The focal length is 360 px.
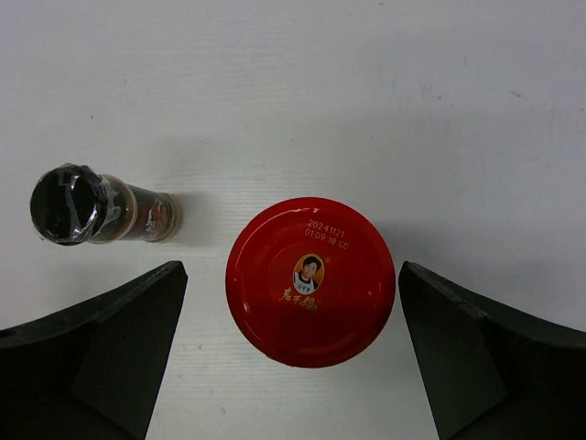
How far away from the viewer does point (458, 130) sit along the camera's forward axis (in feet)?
0.86

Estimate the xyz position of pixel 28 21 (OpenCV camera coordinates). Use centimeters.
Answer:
(-21.8, -16.5, 29.8)

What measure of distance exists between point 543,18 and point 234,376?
34.9 centimetres

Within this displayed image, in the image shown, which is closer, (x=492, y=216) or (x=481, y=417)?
(x=481, y=417)

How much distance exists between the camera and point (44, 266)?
11.31 inches

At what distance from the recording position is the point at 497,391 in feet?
0.24

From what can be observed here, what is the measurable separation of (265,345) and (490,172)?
214 mm

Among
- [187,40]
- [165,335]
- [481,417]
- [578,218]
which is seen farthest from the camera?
[187,40]

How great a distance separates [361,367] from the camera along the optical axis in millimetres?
262

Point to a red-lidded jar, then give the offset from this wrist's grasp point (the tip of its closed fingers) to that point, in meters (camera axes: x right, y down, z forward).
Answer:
[310, 281], offset (0.008, 0.003, -0.014)

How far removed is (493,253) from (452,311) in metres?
0.19

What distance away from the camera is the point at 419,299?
4.83 inches

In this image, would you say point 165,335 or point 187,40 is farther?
point 187,40

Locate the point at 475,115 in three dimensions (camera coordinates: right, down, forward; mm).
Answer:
(137, -76, 263)

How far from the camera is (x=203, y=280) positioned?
27.5cm

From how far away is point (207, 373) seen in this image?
0.890 feet

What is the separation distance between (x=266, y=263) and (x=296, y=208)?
0.02 m

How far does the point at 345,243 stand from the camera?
13.5cm
